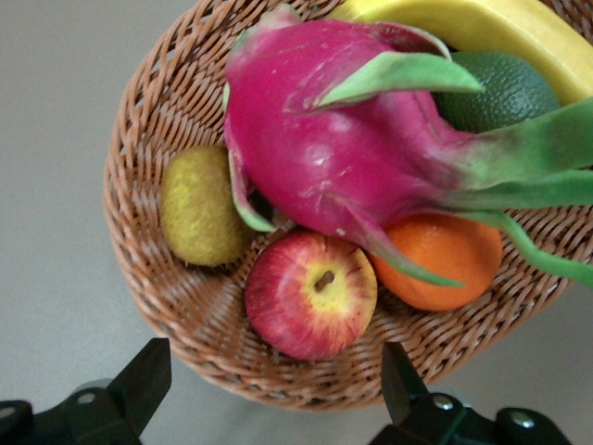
If the magenta dragon fruit at pixel (336, 132) and the banana traded places, would the magenta dragon fruit at pixel (336, 132) then be on the left or right of the banana in the photo? Return JSON.
=> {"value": "right"}
If x-coordinates increased from the right edge toward the left edge, would the apple have a lower x-coordinate than the banana? Return JSON.
=> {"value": "no"}
